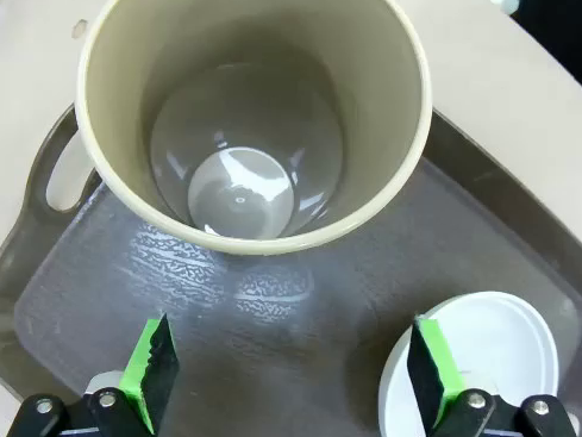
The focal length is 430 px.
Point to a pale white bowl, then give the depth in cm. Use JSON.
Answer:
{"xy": [495, 356], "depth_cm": 23.4}

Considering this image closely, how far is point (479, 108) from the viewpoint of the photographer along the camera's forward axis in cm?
29.1

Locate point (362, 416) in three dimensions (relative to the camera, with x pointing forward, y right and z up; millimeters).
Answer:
(246, 44, -122)

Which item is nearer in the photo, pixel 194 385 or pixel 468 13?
pixel 194 385

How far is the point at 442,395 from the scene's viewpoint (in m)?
0.098

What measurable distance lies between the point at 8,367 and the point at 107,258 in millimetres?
91

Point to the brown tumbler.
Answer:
(251, 88)

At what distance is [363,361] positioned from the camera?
251mm

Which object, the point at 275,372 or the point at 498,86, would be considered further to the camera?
the point at 498,86

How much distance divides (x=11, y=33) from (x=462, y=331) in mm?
363

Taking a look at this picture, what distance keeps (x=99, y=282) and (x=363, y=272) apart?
0.517 feet

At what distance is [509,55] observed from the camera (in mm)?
304

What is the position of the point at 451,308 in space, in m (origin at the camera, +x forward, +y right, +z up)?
(0.220, 0.087, -0.049)

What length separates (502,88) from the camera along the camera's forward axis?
297mm

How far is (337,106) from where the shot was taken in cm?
15.2

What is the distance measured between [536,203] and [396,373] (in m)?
0.155

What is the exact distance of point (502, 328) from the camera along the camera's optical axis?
23.1 centimetres

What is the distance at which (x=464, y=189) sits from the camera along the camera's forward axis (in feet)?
0.909
